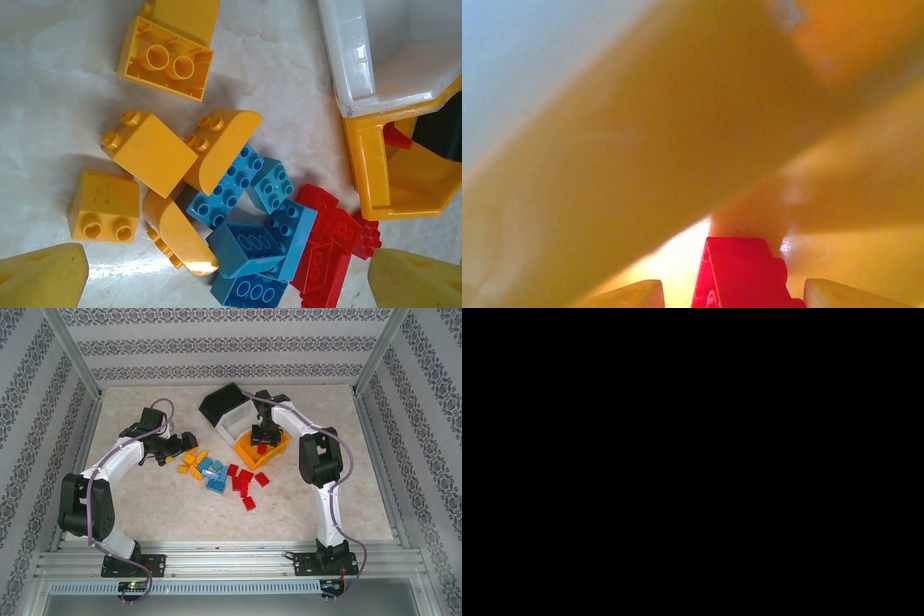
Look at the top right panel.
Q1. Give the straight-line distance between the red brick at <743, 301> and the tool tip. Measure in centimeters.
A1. The gap between the jaw tips and the red brick at <743, 301> is about 0.8cm.

